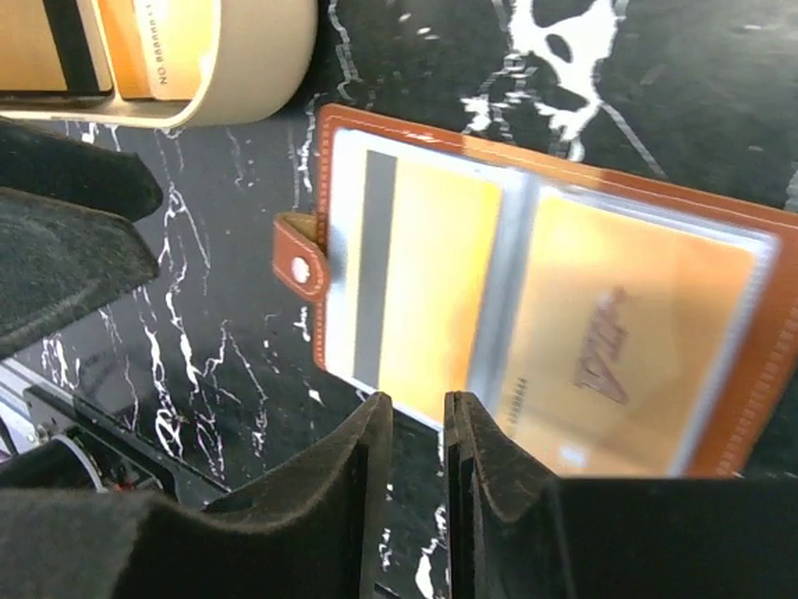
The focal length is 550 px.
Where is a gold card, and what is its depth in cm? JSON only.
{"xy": [627, 321], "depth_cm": 14.5}
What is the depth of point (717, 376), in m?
0.138
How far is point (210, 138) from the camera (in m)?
0.226
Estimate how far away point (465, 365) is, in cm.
18.0
